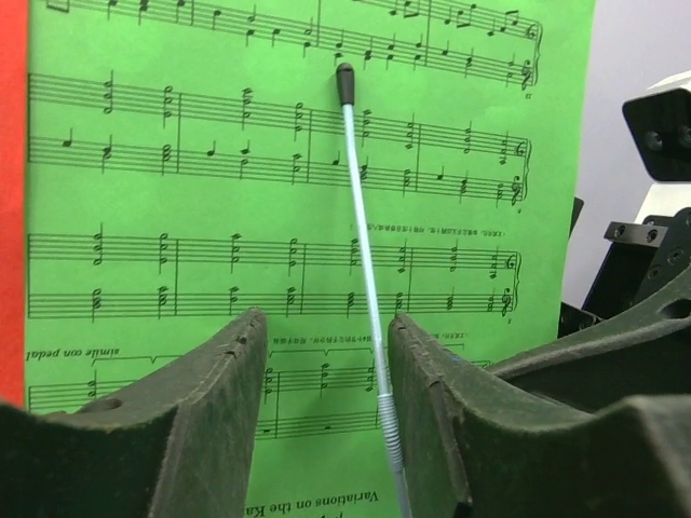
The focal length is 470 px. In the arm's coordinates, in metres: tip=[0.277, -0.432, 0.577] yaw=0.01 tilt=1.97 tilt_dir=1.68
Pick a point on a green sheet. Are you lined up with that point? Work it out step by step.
Green sheet: pixel (190, 207)
Spot straight below the gripper: (313, 359)
Offset right in the image ≈ -0.047 m
Offset up in the image ≈ 0.005 m
Image right, in the arm's axes = (cos(yaw), sin(yaw)) = (cos(0.01), sin(0.01)) = (1.000, 0.010)
Image up, in the arm's axes = (-sin(yaw), cos(yaw)) = (-0.010, 1.000)
Move = offset right · image right + offset up · image up = -0.047 · (1.000, 0.010) + 0.005 · (-0.010, 1.000) = (-0.047, 0.005) m
Target = tip + move = (0.277, -0.432) + (-0.047, 0.005) = (0.230, -0.427) m
Length of the move = √((-0.047)² + 0.005²) = 0.047 m
Lined up (within 0.02 m)? 0.047 ≥ 0.02, so no
